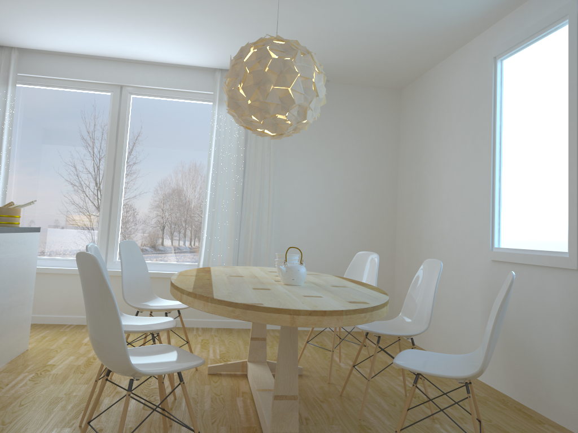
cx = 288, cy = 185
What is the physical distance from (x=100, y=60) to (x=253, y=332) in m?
3.34

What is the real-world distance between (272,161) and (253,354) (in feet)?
7.56

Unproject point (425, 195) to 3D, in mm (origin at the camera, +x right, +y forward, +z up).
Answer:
(1330, 4876, -107)

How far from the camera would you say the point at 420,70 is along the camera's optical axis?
16.4 feet

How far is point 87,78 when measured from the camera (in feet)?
16.9

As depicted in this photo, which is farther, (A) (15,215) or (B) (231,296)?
(A) (15,215)

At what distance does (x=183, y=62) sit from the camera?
514cm

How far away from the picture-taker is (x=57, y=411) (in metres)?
2.66

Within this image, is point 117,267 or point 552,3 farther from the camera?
point 117,267

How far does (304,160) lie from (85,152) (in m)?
2.29

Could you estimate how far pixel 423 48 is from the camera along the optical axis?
4.41 meters

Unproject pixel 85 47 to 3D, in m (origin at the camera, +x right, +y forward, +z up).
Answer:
(-1.98, 4.85, 1.34)

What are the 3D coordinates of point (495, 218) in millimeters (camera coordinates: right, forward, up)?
(1493, 3616, -242)

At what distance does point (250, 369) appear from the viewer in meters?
3.34

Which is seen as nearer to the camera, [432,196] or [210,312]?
[210,312]

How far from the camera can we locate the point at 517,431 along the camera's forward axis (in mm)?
2735

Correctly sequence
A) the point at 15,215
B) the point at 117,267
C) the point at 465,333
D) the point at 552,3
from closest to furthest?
the point at 552,3 < the point at 15,215 < the point at 465,333 < the point at 117,267

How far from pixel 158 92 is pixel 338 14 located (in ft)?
7.62

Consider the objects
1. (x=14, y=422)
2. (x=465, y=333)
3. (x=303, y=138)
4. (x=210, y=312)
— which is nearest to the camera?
(x=210, y=312)

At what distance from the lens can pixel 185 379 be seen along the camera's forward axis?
335 centimetres

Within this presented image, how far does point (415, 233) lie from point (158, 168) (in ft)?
9.02

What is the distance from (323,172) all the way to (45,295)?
10.1 ft

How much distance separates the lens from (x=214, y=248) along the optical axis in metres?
5.09
